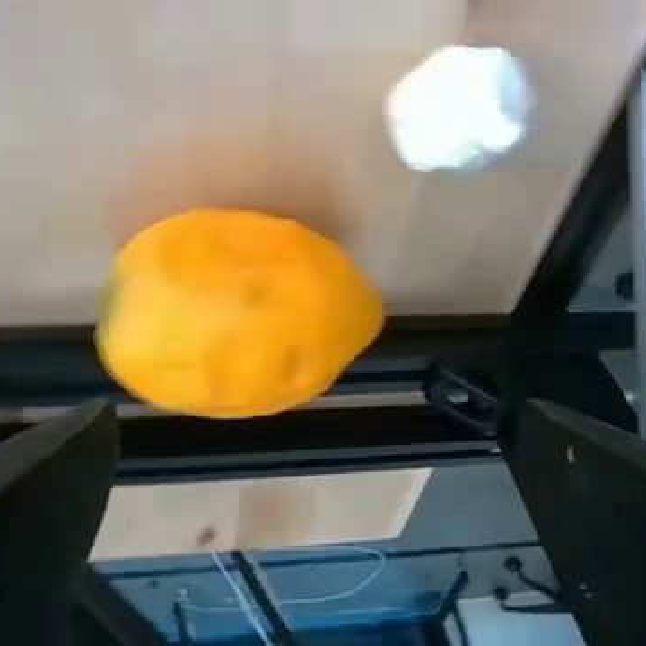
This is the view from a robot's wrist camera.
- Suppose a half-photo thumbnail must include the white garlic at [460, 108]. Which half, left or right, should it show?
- right
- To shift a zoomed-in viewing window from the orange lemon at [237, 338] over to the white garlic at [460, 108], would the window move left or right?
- right
